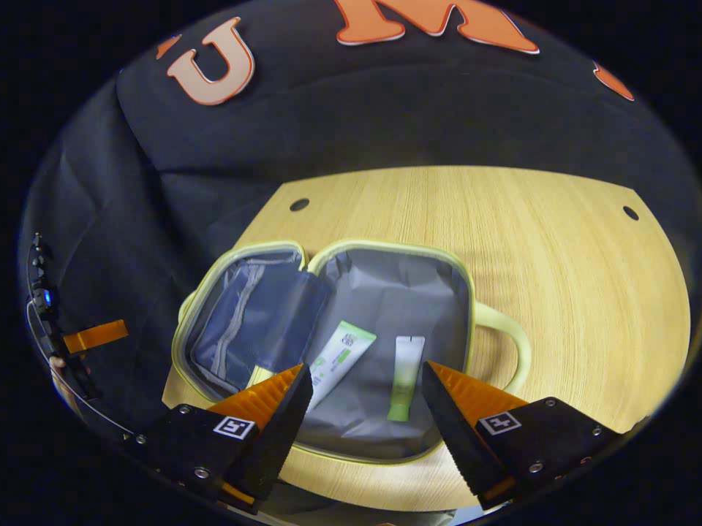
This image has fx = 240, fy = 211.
**Pixel column 401, row 308 — depth in centimeters? Roughly is fine. Spell it out.**
thirty-one centimetres

**I'm trying to figure out if the green-capped tube near column 404, row 375 or pixel column 203, row 323 is closer to the camera. Which?**
the green-capped tube near column 404, row 375

**What is the distance between the camera and the open suitcase near column 336, row 342 in centimeters? Roughly is fine. Spell it out.**
twenty-nine centimetres

**Measure the straight-line distance from pixel column 401, row 308 to the green-capped tube near column 404, row 375. (Unit: centimeters) Roughly is fine. Spell it out.**
ten centimetres

**What is the distance between the camera and pixel column 170, row 235 in centimeters? Roughly is fine. Spell it out.**
seventy-one centimetres

**which of pixel column 405, row 165 and pixel column 533, row 392 does the camera see from farther away**
pixel column 405, row 165

